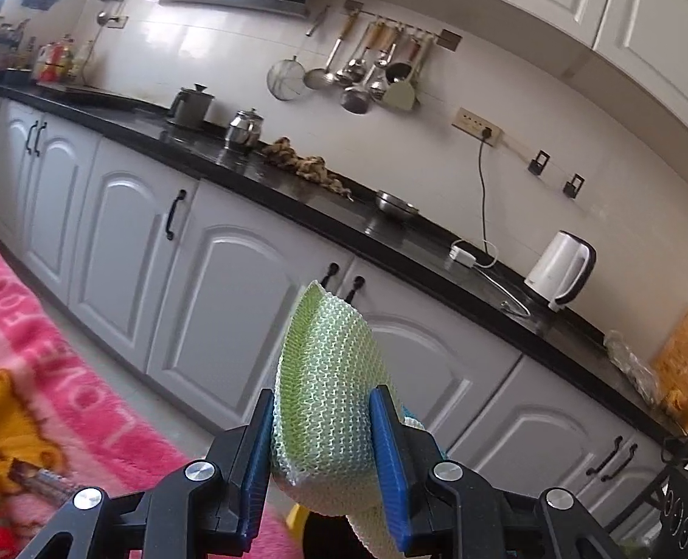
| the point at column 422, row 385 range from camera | 29.5 in |
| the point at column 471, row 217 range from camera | 46.4 in |
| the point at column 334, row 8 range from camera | 44.5 in |
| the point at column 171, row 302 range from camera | 34.5 in |
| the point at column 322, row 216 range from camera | 28.2 in |
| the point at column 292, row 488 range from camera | 3.7 in |
